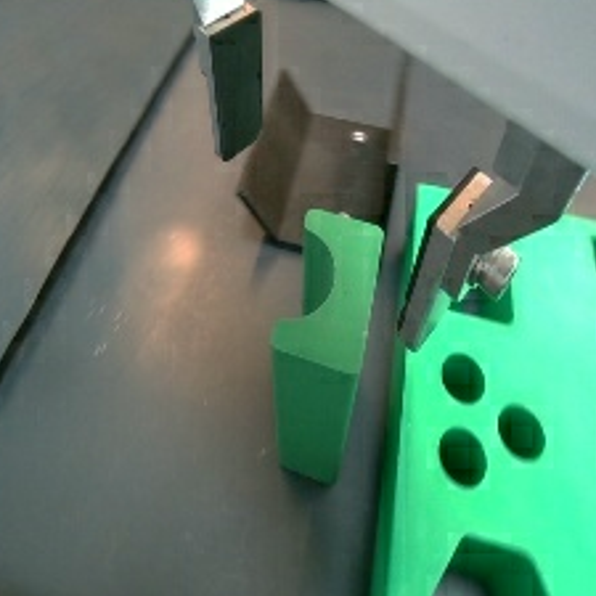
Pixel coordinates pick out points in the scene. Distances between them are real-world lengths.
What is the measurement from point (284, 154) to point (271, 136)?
16 mm

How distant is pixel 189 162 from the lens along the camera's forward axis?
1.159 feet

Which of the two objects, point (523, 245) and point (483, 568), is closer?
point (483, 568)

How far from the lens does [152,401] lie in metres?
0.256

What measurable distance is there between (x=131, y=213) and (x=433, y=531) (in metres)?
0.273

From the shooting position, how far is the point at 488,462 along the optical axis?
0.190m

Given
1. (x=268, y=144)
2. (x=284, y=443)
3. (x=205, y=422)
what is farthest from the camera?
(x=268, y=144)

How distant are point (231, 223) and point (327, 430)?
17.2cm

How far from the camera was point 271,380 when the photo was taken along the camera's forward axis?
26.3cm

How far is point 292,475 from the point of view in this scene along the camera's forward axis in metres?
0.236

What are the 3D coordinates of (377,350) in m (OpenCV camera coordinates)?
(0.052, 0.026, 0.274)

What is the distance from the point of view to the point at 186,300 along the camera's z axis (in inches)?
11.40

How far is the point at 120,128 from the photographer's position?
34.8 centimetres

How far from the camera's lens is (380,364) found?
26.9 centimetres

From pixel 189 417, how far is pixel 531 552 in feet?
0.601

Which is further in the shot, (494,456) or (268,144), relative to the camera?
(268,144)

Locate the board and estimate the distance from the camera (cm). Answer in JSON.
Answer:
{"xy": [531, 491], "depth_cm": 18.4}

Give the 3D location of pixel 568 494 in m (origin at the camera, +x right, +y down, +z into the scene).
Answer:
(0.120, 0.066, 0.184)
